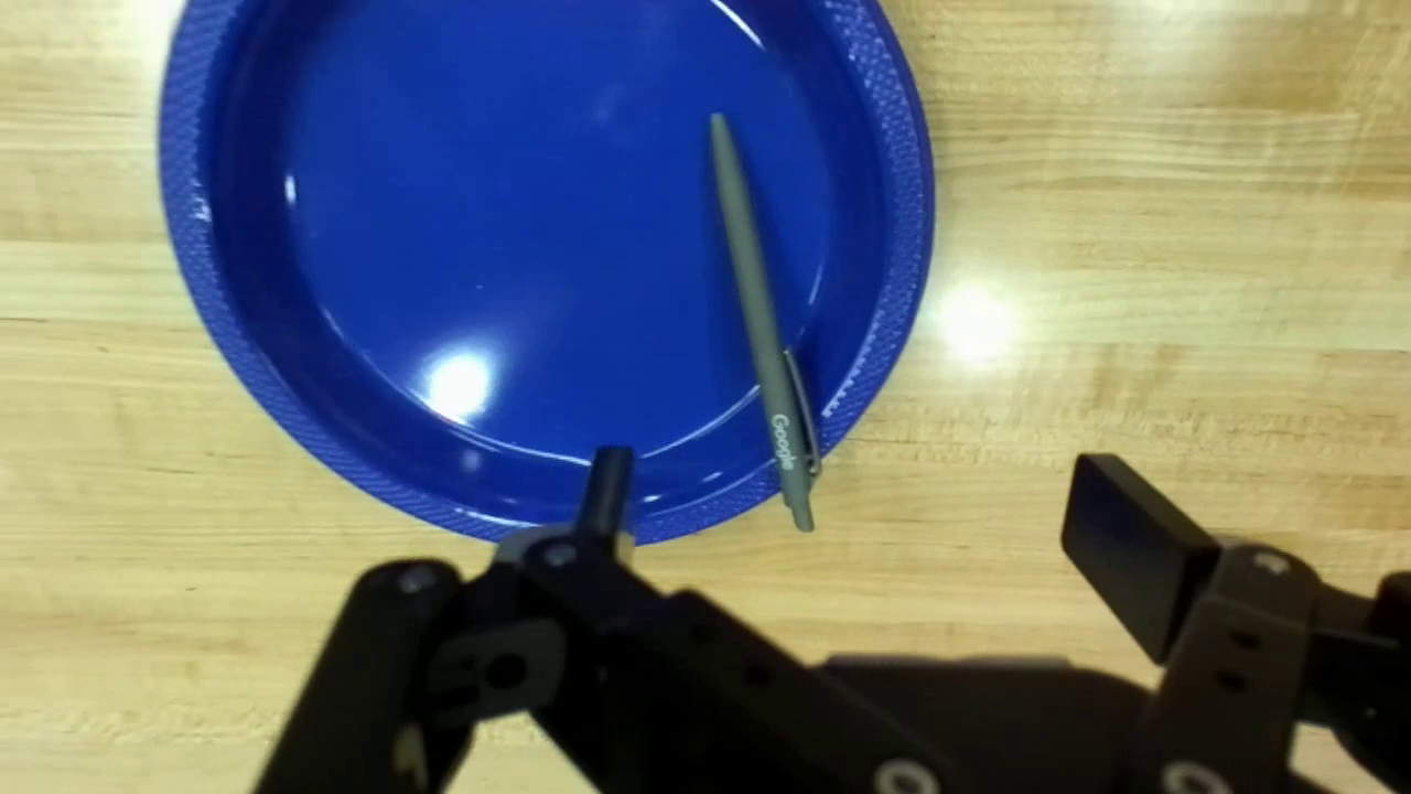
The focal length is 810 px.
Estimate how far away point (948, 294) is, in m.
0.275
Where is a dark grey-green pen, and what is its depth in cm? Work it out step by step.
Pixel: (753, 298)
Edges: (720, 113), (814, 529)
Size in pixels = sqrt((814 - 720)^2 + (529 - 113)^2) = 426 px
Actual size ≈ 13.9 cm
Depth = focal length * actual size / size in pixels = 810 * 13.9 / 426 = 26.4 cm
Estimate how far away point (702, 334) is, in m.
0.280
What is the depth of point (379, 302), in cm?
27.0
